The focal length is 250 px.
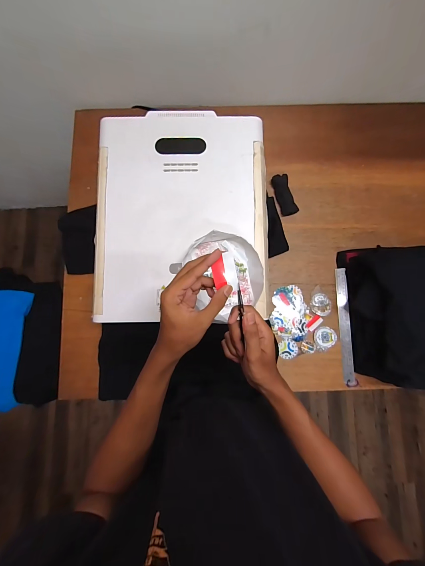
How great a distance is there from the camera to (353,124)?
2.674ft

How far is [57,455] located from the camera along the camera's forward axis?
142.8cm

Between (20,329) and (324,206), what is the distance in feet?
3.60

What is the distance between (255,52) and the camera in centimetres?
77.2

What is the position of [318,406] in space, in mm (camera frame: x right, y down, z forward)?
(614, 716, 1454)

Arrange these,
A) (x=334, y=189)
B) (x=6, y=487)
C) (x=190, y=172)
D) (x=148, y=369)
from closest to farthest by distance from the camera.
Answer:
(x=148, y=369) → (x=190, y=172) → (x=334, y=189) → (x=6, y=487)

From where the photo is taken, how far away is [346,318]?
721 mm

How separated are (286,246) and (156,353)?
54.5 centimetres

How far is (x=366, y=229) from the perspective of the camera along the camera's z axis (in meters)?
0.76

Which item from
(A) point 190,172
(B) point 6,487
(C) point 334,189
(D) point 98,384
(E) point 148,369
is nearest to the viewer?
(E) point 148,369

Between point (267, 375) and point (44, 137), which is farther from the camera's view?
point (44, 137)

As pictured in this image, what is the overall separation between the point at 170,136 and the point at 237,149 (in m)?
0.17

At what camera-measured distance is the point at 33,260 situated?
1600 mm

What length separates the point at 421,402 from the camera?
1451 mm

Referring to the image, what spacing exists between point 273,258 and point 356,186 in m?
0.35

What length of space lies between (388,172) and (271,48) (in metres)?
0.52

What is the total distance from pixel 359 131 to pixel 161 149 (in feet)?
2.15

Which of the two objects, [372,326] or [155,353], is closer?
[155,353]

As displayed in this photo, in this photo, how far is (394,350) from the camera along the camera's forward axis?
0.59 metres

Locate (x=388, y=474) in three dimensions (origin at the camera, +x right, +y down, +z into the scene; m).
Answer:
(0.993, 1.081, 1.409)

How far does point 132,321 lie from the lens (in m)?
0.57

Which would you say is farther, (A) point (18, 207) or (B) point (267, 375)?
(A) point (18, 207)

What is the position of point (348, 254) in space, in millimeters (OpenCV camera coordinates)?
(397, -85, 733)
